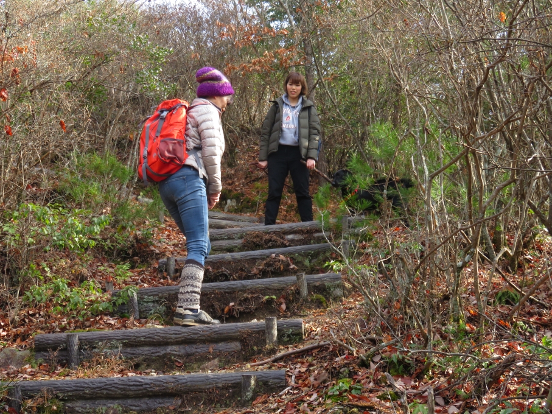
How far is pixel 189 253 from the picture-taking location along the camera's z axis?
4.74 metres

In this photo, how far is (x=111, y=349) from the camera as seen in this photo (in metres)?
4.73

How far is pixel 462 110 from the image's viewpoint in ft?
14.2

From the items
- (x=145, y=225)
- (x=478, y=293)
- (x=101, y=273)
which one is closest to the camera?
(x=478, y=293)

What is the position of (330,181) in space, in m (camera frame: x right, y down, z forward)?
(0.80, -0.38, 8.20)

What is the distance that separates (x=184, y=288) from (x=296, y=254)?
189 centimetres

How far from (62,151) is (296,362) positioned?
15.4 ft

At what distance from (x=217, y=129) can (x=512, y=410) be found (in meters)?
3.11

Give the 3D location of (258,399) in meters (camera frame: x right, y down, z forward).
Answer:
(-0.12, 1.33, 3.88)

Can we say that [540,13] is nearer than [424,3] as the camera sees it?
Yes

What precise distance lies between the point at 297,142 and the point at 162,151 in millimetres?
2913

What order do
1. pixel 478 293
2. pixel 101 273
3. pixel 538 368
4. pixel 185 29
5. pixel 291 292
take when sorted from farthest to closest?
pixel 185 29
pixel 101 273
pixel 291 292
pixel 478 293
pixel 538 368

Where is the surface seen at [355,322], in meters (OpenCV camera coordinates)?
(0.60, 0.87, 4.23)

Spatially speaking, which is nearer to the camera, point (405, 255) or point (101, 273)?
point (405, 255)

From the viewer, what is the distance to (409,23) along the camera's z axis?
226 inches

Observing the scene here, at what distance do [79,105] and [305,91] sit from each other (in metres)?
3.03

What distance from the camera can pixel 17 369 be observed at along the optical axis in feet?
15.4

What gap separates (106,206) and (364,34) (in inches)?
170

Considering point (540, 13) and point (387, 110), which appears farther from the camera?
point (387, 110)

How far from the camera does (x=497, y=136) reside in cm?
520

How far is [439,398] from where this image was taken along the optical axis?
326cm

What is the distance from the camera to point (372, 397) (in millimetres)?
3424

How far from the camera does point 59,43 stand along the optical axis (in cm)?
727
